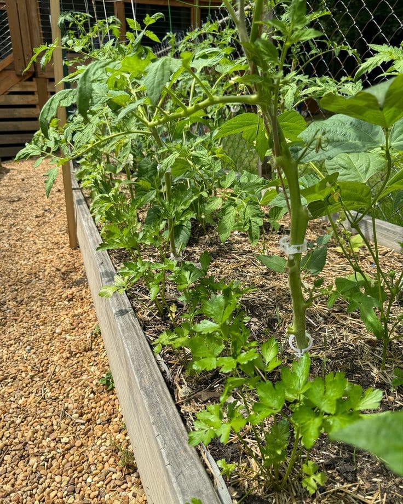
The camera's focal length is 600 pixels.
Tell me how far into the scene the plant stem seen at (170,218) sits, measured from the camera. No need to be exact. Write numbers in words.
one thousand three hundred thirteen millimetres

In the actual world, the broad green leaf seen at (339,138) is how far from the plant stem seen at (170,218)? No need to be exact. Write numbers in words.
four hundred ninety-one millimetres

